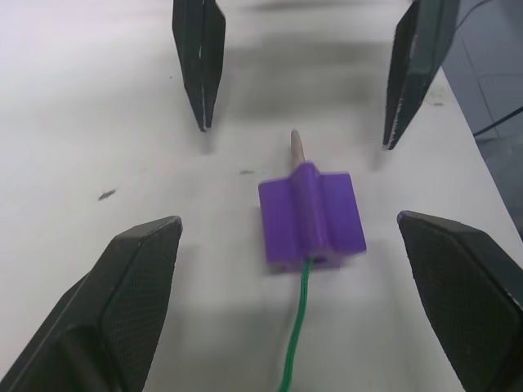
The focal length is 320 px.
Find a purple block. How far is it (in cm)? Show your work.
Location: (309, 208)
Edge pixels: (263, 221), (357, 210)
Size in pixels = √((357 − 263)² + (221 − 210)²) = 95 px
Real size ≈ 3.1 cm
Distance from the camera = focal length × real size ÷ size in pixels = 320 × 3.1 ÷ 95 = 10.4 cm
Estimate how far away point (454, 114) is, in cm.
14.6
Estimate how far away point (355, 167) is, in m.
0.134
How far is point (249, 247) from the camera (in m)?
0.120
